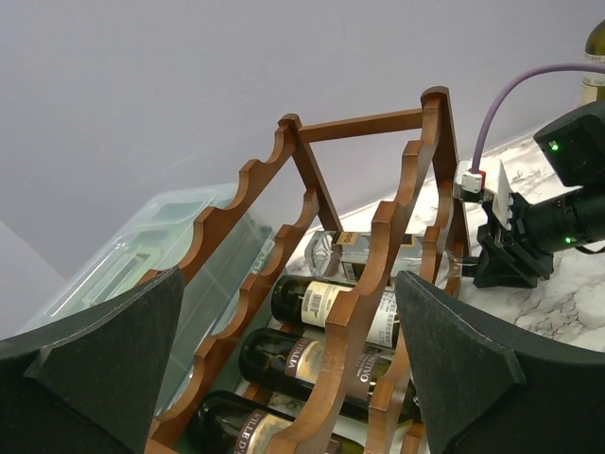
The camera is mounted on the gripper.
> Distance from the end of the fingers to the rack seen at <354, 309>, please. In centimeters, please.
9.3 centimeters
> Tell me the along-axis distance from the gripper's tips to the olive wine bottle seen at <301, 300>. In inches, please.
6.7 inches
